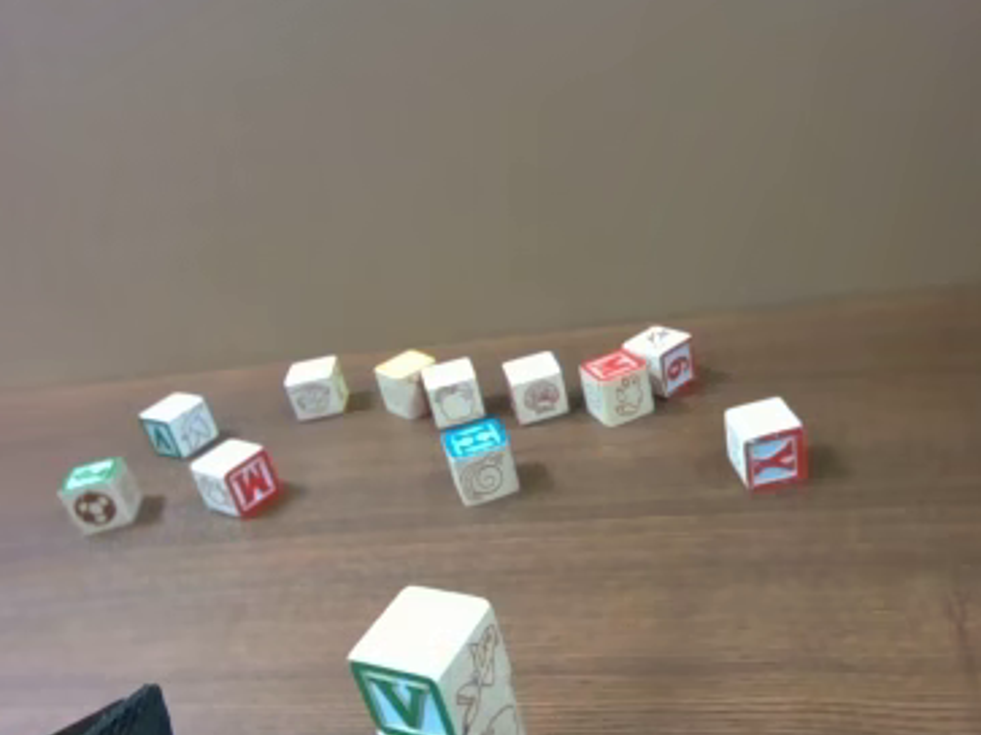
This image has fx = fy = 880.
### Reading this photo right to left, which comes first, the pale wooden red-bordered cube located at (233,468) or the pale wooden alphabet-cube tower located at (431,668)?
the pale wooden alphabet-cube tower

### Once the photo is flipped top to bottom, which side of the frame holds the pale wooden red-bordered cube located at (233,468), left or right?
left

### When painting this scene from back to front, would the pale wooden red-bordered cube located at (233,468) be painted before the pale wooden alphabet-cube tower?
yes

